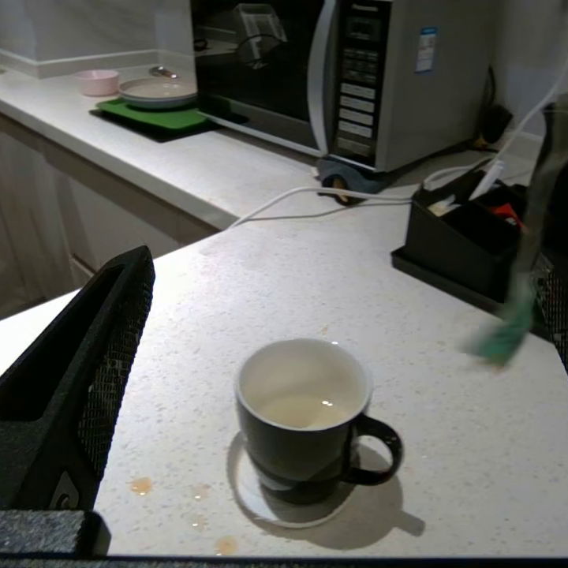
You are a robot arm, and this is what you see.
Assuming the cup stays put, should the microwave at pixel 342,77 be carried down or up in the picture to reach it?
down
Thinking about the cup, would the microwave at pixel 342,77 need to go farther away from the camera or closer to the camera to end up in the same spot?
closer
In terms of width, is the cup smaller than 0.05 metres?
no
